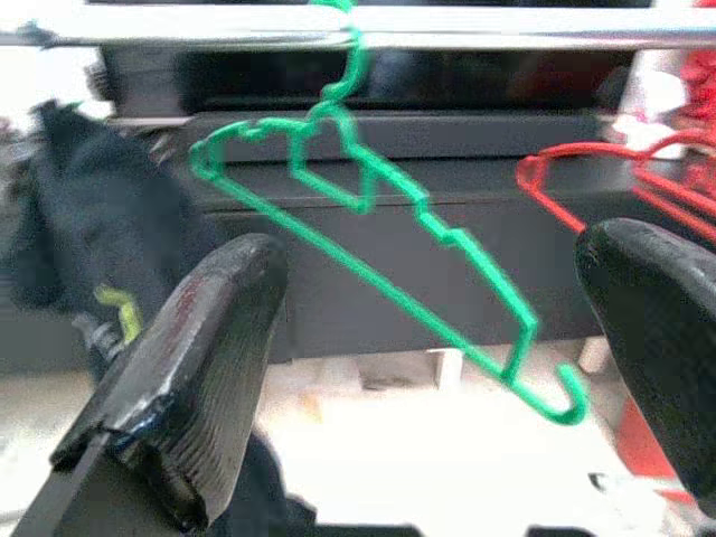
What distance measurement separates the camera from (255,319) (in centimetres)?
7.9

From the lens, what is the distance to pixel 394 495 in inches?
34.19

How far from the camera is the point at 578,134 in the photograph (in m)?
0.833

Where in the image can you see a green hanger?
(380, 224)

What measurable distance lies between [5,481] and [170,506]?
1103 millimetres

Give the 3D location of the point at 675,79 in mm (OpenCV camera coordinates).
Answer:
(618, -367, 888)

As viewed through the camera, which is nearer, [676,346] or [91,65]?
[676,346]

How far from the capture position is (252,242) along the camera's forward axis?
3.46 inches

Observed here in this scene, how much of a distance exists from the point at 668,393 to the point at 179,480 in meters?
0.077

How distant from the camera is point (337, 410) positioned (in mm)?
1043

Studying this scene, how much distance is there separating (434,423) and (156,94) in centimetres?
87.6

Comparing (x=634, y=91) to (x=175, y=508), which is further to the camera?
(x=634, y=91)

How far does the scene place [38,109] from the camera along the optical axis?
24.6cm

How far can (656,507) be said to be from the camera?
2.822 feet

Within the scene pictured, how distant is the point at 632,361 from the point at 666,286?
1.8 centimetres

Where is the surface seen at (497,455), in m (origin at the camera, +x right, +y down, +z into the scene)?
(0.286, 0.398, 0.947)

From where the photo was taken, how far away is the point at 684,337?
7.0 centimetres
